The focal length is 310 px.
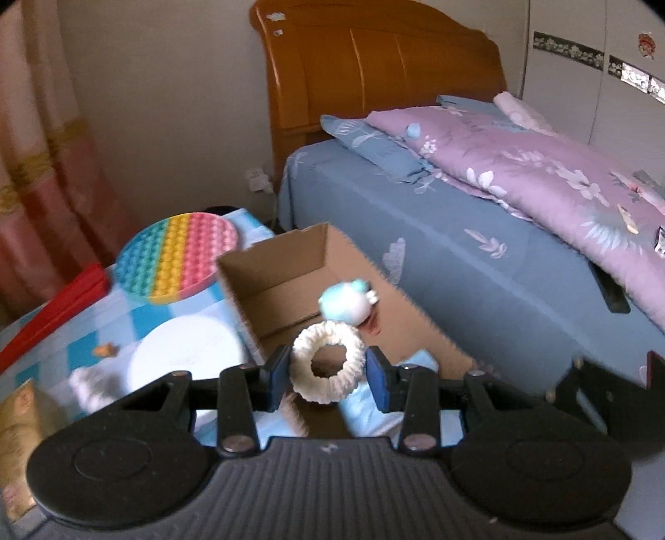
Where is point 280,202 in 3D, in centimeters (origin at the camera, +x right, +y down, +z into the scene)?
(-18.2, -27.5, 110.2)

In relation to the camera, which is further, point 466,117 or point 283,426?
point 466,117

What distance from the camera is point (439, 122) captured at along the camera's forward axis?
81.5 centimetres

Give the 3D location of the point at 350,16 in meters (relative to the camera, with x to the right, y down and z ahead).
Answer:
(0.077, -1.008, 0.876)

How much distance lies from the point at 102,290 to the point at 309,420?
331 millimetres

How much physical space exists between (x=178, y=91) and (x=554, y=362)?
1.253 metres

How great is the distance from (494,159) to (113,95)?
3.747 feet

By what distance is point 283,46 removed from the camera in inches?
31.61

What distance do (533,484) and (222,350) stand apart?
21.4 cm

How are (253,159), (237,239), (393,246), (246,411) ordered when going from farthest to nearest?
(253,159) → (393,246) → (237,239) → (246,411)

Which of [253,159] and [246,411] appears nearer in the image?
[246,411]

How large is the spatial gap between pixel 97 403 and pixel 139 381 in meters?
0.087

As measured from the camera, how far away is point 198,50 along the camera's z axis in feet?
2.441

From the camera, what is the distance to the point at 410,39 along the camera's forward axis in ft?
3.444

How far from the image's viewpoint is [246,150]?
1091 mm

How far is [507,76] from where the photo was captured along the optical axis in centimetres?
177.1

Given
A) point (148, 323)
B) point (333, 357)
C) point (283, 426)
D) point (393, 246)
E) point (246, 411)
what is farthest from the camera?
point (393, 246)

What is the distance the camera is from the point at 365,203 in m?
0.768

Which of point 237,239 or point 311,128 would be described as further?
point 311,128

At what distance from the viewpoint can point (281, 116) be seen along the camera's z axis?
3.003 ft

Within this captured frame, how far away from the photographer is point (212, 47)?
0.765 meters

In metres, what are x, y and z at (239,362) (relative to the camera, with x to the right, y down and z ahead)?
(-0.065, 0.060, 0.210)

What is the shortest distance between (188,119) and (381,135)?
0.652 meters
